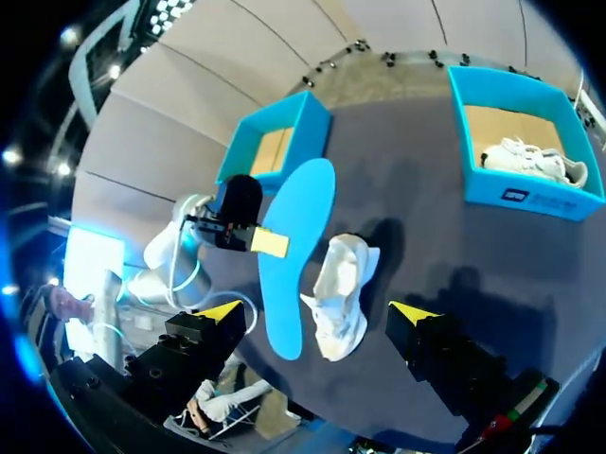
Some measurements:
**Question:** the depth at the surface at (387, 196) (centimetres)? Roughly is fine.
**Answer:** The camera is separated from the surface at (387, 196) by 45 centimeters.

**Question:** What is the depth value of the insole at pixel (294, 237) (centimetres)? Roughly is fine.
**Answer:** The insole at pixel (294, 237) has a depth from the camera of 21 centimeters.

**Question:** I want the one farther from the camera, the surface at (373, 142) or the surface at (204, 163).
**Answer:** Out of the surface at (373, 142) and the surface at (204, 163), the one further from the camera is the surface at (204, 163).

